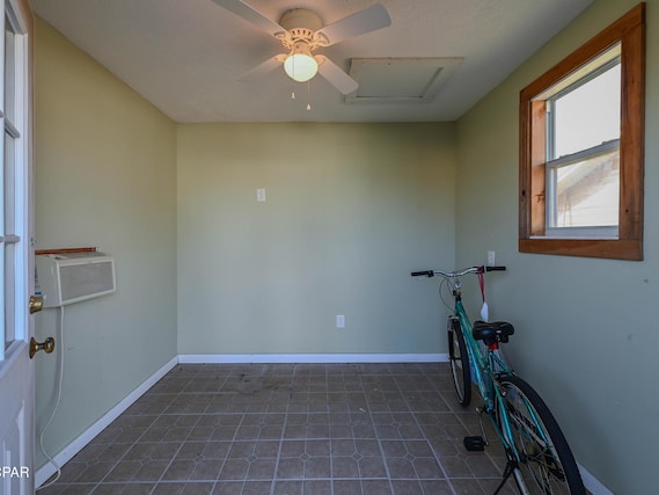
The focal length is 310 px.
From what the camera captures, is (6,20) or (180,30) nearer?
(6,20)

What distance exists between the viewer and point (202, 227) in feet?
9.71

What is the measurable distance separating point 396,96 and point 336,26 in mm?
1207

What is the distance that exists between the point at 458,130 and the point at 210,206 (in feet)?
8.11

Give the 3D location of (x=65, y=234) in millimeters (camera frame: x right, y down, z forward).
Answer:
(-1465, -71, 1652)

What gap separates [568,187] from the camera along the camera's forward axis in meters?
1.80

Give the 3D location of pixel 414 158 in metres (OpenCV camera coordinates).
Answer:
(0.80, -0.86, 3.02)

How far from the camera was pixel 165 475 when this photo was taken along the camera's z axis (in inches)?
62.3

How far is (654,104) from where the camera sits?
126 cm

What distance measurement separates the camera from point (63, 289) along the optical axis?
1.53m

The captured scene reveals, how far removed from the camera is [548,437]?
1284 millimetres

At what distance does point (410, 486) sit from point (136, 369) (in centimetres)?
203

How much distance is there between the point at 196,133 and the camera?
2.94 metres

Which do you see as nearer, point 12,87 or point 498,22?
point 12,87

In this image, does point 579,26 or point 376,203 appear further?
point 376,203

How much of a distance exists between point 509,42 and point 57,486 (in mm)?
3366

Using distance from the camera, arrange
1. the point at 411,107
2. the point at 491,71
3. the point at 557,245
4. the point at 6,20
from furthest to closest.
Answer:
the point at 411,107 → the point at 491,71 → the point at 557,245 → the point at 6,20

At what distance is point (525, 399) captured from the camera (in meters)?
1.42

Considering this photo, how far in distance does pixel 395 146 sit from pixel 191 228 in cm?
213

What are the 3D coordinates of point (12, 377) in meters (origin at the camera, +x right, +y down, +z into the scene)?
(-0.89, 0.36, 0.83)

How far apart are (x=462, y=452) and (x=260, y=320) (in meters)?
1.92

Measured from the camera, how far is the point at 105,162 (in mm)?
1957

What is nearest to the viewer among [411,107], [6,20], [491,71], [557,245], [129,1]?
[6,20]
